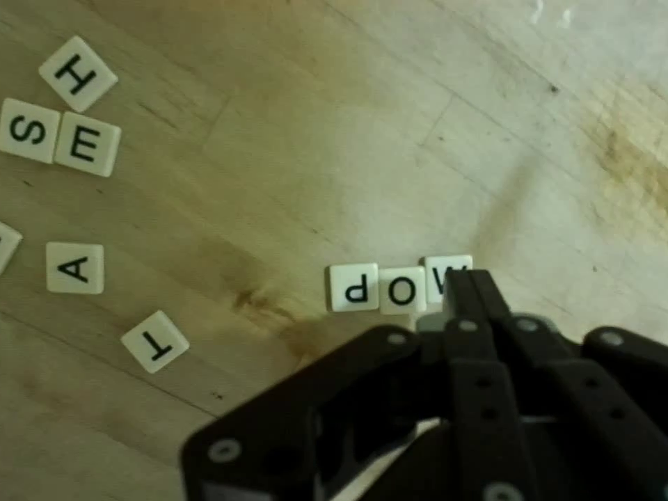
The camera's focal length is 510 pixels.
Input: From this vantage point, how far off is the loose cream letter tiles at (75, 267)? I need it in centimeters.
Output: 20
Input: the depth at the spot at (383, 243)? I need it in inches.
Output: 8
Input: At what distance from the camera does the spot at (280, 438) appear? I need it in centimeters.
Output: 9
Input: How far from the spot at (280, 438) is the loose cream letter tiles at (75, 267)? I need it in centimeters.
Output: 14
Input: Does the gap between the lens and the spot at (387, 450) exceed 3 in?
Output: Yes.
